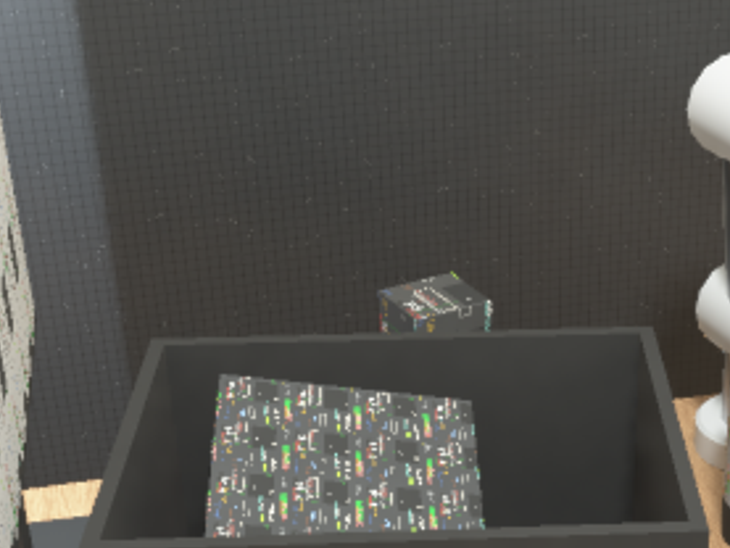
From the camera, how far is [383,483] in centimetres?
108.5

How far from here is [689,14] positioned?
164.1 cm

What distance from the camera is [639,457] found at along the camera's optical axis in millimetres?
1255

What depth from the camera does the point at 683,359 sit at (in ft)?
5.930

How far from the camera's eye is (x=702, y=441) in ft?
4.790

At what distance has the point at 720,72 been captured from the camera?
4.416ft

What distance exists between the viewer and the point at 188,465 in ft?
4.268

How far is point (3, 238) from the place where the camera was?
1336 mm

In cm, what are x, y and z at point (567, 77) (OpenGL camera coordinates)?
(21.3, 20.4, -164.5)

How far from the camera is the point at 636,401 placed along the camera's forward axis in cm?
126.1
